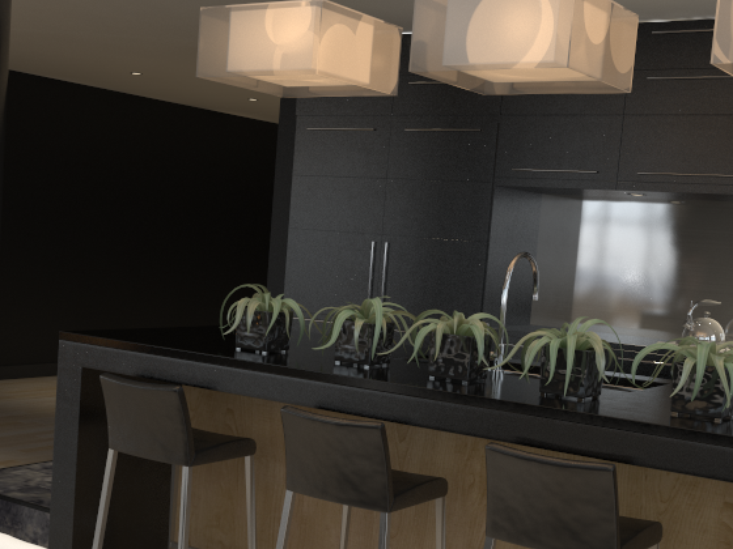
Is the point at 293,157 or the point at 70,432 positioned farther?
the point at 293,157

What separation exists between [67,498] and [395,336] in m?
3.17

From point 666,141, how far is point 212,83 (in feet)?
16.0

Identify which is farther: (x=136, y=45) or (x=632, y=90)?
(x=136, y=45)

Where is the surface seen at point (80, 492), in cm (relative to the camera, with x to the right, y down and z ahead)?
(-107, 82, 422)

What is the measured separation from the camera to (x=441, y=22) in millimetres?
3764

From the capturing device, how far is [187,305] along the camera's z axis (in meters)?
12.2

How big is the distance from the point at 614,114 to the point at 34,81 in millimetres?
5799

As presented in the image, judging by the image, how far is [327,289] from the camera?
7.34m

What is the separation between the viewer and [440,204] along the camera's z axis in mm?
6928

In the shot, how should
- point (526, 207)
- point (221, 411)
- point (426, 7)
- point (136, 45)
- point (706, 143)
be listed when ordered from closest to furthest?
point (426, 7) → point (221, 411) → point (706, 143) → point (526, 207) → point (136, 45)

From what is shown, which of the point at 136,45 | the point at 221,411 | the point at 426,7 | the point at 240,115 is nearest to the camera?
the point at 426,7

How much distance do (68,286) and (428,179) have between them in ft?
16.3

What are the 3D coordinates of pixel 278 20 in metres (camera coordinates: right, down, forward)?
(-0.31, -0.89, 4.10)

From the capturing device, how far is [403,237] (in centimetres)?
706

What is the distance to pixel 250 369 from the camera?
148 inches

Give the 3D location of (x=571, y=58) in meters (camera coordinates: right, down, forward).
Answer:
(0.60, -0.64, 3.55)

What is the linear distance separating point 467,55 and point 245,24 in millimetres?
905

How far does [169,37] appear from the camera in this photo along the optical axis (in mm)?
7754

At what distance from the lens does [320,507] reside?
14.2 ft

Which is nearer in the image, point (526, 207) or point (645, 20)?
point (645, 20)

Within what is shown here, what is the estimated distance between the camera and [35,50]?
874 cm

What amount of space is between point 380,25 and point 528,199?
3.02m
